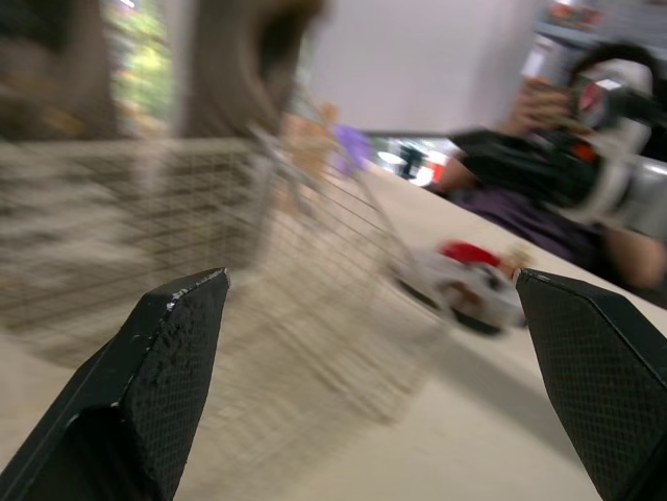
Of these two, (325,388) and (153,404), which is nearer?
(153,404)

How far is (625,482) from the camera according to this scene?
6.4 centimetres

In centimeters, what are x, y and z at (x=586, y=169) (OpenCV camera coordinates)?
(19.8, -6.7, 32.4)

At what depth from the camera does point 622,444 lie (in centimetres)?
6.5

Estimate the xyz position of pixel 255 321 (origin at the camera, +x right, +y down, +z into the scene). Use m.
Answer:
(-0.069, 0.058, 0.357)

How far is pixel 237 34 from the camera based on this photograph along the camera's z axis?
0.21 meters

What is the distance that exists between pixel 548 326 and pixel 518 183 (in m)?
0.28

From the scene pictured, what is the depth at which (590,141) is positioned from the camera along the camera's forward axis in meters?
0.33

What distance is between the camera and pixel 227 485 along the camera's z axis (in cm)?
23.9

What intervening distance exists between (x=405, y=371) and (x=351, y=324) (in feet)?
0.22

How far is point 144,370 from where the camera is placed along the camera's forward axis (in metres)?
0.06

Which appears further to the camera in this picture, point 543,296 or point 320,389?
point 320,389

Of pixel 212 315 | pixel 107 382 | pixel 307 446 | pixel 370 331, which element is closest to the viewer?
pixel 107 382

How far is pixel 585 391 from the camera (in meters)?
0.07

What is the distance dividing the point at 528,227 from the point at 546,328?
100.1cm

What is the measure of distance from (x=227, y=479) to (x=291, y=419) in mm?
59

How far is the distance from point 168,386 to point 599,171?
35.9 centimetres

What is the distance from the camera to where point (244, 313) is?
14.24 inches

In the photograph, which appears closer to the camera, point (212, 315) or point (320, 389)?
point (212, 315)

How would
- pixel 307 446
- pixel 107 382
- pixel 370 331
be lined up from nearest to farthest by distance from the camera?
pixel 107 382
pixel 307 446
pixel 370 331

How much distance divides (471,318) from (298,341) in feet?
0.63

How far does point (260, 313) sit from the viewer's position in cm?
36.8

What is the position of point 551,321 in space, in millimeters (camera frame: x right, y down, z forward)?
(45, 14, 86)
